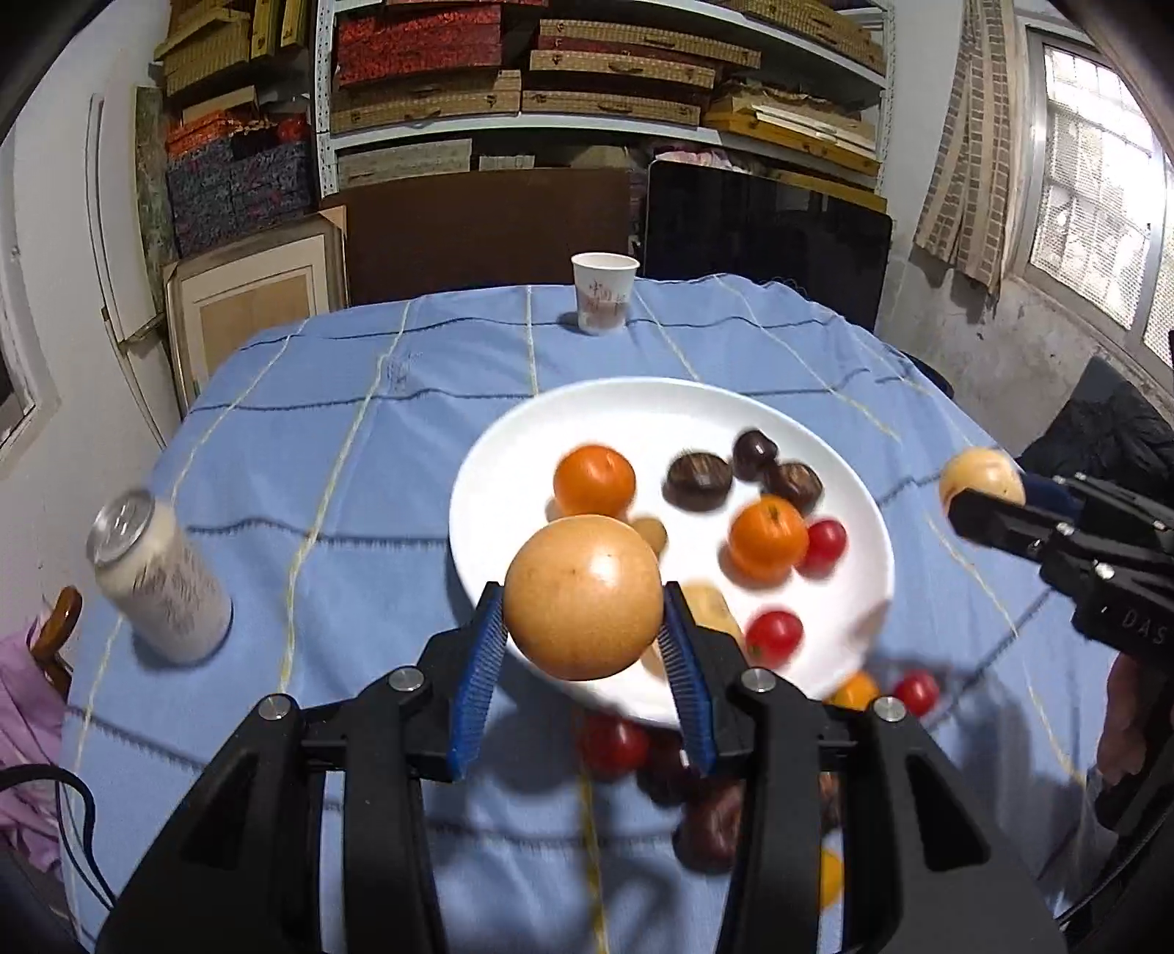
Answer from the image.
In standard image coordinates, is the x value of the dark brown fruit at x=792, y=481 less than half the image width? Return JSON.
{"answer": "no"}
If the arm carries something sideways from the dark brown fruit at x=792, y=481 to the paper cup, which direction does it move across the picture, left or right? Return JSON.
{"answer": "left"}
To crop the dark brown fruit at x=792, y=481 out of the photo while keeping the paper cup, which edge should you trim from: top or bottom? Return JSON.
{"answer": "bottom"}
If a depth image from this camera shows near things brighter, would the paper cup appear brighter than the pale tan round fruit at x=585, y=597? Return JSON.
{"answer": "no"}
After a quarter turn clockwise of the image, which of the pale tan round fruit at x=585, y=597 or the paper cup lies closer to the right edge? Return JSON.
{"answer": "the paper cup"}
